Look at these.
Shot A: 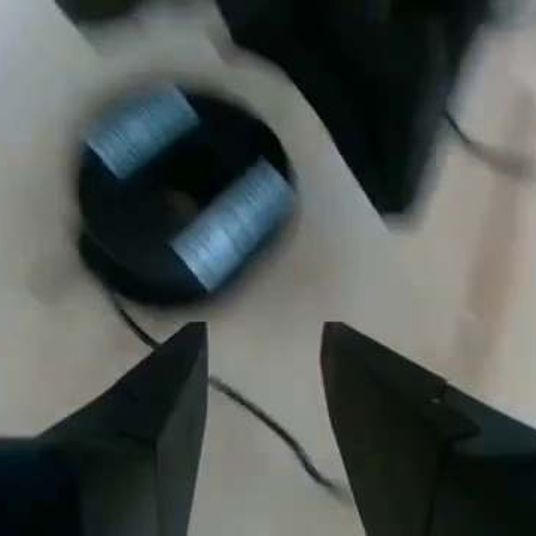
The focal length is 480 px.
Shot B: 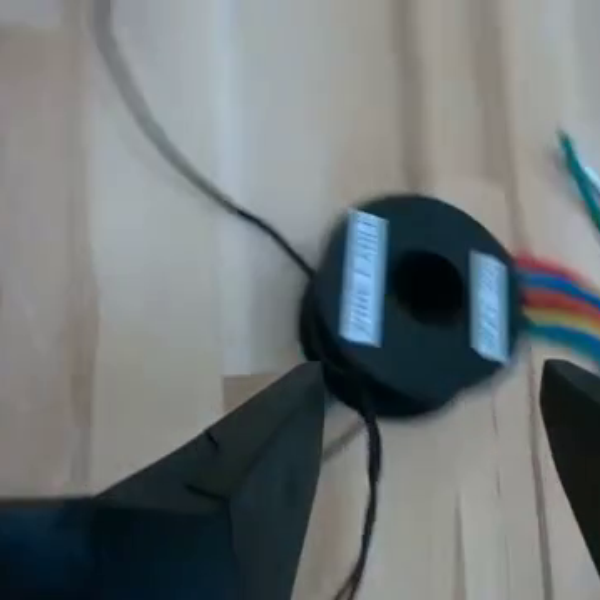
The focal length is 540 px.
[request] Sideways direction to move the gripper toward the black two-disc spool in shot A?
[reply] left
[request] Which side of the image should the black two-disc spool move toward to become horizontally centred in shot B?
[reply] left
